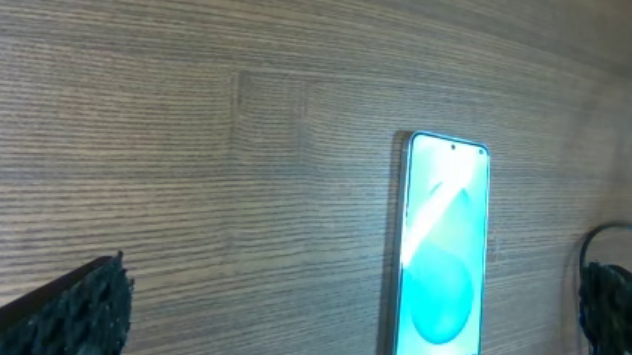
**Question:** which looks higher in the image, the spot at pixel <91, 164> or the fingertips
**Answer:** The spot at pixel <91, 164>

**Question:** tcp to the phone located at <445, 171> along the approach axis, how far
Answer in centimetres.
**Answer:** ~17.7 centimetres

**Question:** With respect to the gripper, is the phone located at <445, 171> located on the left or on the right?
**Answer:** Right

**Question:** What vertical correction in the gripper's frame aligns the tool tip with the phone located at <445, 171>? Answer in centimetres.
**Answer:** Down 8.7 centimetres

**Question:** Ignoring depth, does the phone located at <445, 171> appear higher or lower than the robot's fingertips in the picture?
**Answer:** Higher

